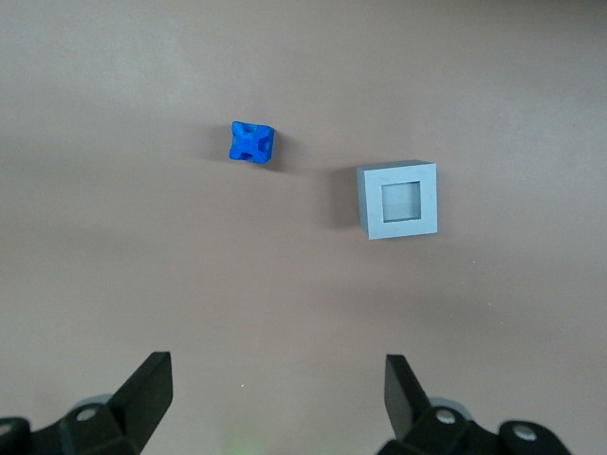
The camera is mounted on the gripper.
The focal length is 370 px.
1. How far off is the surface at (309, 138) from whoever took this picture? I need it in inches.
20.5 inches
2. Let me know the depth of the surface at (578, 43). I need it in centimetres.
49.8 centimetres
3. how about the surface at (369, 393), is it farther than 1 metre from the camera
No
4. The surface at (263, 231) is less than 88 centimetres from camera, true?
Yes
